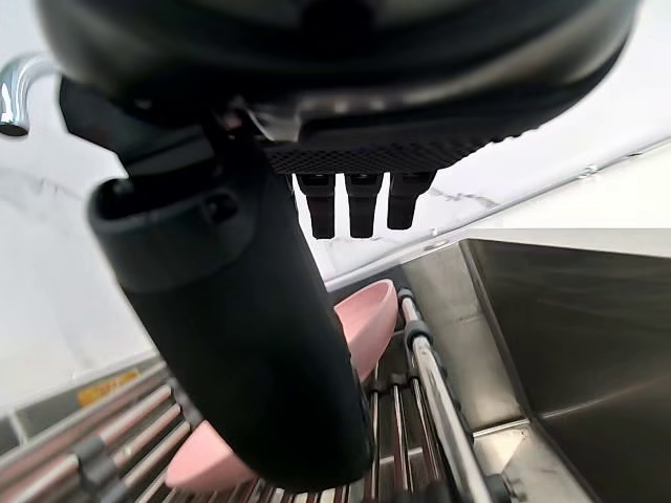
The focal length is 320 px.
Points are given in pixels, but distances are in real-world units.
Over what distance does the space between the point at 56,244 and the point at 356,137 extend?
0.697 m

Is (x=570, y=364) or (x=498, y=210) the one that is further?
(x=498, y=210)

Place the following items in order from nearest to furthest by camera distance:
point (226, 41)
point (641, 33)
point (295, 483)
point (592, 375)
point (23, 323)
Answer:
1. point (226, 41)
2. point (295, 483)
3. point (592, 375)
4. point (641, 33)
5. point (23, 323)

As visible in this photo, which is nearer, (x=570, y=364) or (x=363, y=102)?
(x=363, y=102)

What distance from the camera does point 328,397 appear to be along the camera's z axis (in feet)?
0.226

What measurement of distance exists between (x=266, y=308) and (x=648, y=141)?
555mm

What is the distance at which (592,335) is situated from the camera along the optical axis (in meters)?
0.132

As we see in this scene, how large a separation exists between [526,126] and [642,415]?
0.138 metres

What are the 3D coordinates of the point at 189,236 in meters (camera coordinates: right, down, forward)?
(-0.024, -0.003, 0.050)

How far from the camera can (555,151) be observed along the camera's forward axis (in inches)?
16.61

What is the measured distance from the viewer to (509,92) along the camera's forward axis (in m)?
0.052

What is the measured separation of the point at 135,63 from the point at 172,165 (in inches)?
0.57

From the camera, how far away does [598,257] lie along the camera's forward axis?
0.362ft

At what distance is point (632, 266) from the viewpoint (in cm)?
9.6

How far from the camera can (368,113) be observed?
54 mm

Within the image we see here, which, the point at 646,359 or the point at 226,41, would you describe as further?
the point at 646,359

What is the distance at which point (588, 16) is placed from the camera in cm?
4.4

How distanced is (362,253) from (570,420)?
32.5 centimetres

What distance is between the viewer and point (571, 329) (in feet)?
0.482

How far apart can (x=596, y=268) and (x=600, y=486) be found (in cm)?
16.9

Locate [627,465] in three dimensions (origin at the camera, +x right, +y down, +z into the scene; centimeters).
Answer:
(14.5, 10.6, 15.7)

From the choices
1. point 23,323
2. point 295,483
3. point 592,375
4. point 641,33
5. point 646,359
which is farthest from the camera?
point 23,323

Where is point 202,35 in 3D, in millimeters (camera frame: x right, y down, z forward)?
(-18, -30, 43)
